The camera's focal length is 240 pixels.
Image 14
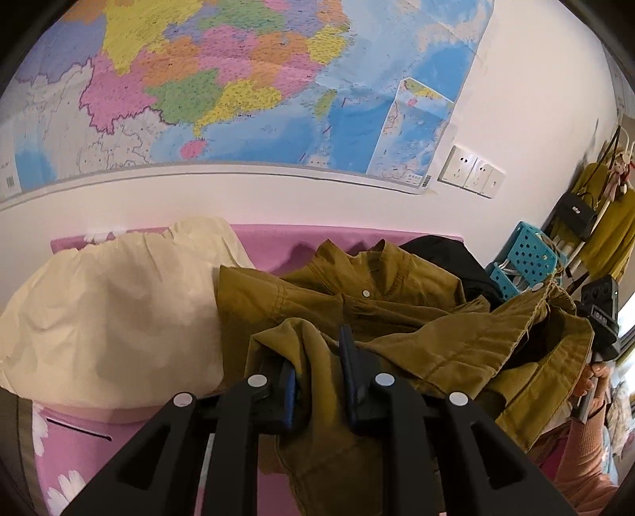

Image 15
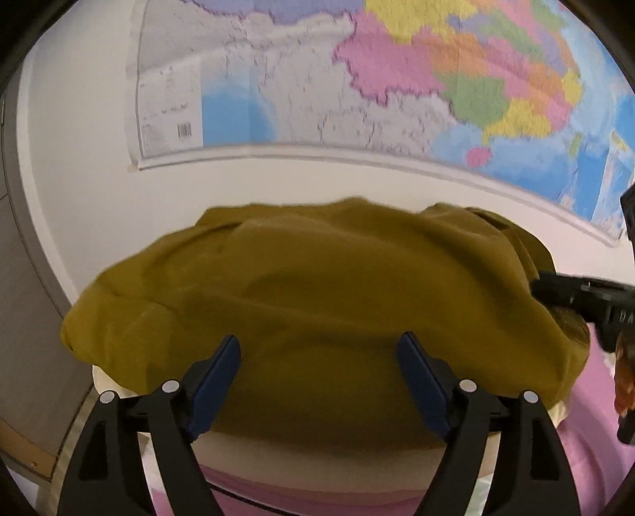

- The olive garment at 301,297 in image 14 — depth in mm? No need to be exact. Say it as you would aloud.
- Two hundred forty-four millimetres.
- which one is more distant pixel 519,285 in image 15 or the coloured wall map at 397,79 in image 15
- The coloured wall map at 397,79 in image 15.
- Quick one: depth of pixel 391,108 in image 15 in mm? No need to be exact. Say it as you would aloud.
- Two hundred seven millimetres.
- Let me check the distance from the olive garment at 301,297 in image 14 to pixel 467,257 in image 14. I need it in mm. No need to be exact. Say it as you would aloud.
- Four hundred forty-six millimetres.
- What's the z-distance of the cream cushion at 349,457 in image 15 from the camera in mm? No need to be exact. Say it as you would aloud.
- Ninety millimetres.
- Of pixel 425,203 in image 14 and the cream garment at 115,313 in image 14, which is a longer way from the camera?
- Pixel 425,203 in image 14.
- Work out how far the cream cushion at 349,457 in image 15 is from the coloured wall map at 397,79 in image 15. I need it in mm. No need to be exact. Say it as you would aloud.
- Three hundred eight millimetres.
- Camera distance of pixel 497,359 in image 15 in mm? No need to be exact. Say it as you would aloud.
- Ninety-nine millimetres.
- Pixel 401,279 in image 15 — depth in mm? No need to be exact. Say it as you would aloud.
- One hundred thirty-four millimetres.
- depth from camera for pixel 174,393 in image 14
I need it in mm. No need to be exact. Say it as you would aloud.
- One hundred sixty-three millimetres.
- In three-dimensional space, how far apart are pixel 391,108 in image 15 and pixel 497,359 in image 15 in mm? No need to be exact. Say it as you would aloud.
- Two hundred forty-six millimetres.
